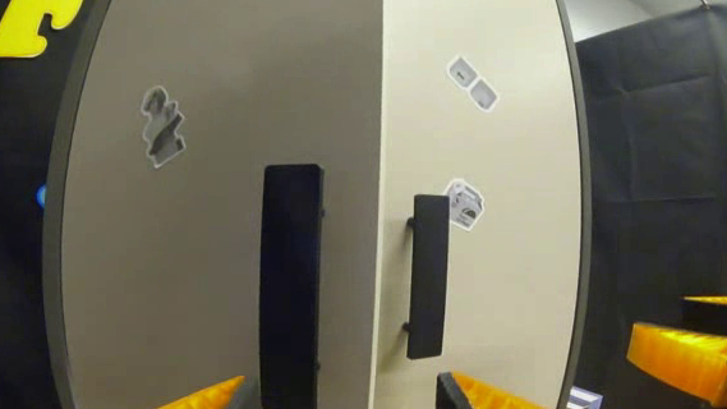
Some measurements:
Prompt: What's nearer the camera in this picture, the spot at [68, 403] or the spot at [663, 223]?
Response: the spot at [68, 403]

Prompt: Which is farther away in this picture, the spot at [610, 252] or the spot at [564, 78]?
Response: the spot at [610, 252]

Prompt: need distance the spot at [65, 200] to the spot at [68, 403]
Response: approx. 21.0 cm

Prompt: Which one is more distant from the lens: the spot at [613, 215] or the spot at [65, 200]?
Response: the spot at [613, 215]

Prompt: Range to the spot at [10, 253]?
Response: approx. 57.9 cm

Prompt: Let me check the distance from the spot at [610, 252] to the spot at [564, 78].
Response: approx. 95.7 cm

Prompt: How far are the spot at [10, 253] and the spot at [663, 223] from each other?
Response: approx. 163.0 cm

